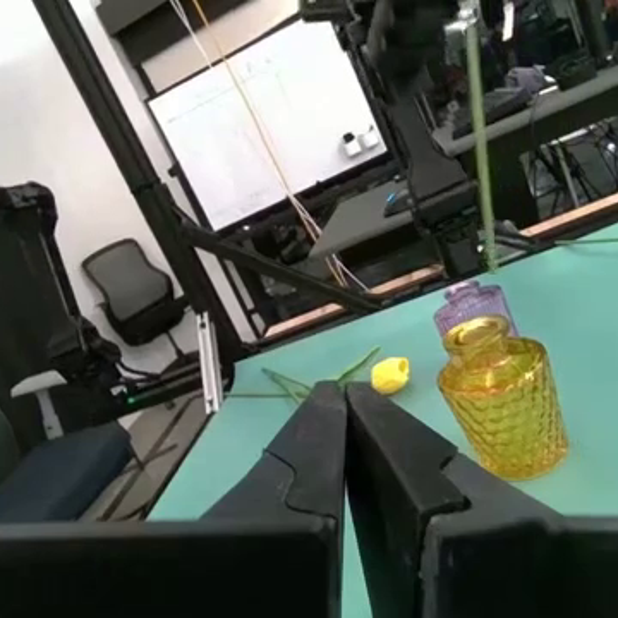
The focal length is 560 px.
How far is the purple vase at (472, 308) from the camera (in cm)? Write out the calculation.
Actual span ≈ 5.7 cm
Edges: (442, 308), (507, 308)
Apparent span = 507 − 442 = 65 px
Distance from the camera = focal length × actual span ÷ apparent span = 560 × 5.7 ÷ 65 = 49.1 cm
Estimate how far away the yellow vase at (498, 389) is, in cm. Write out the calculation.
Actual span ≈ 11.0 cm
Edges: (480, 317), (520, 477)
Apparent span = √((520 − 480)² + (477 − 317)²) = 165 px
Distance from the camera = focal length × actual span ÷ apparent span = 560 × 11.0 ÷ 165 = 37.3 cm
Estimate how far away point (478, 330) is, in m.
0.380
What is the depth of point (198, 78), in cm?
384.6
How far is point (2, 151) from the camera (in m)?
3.232
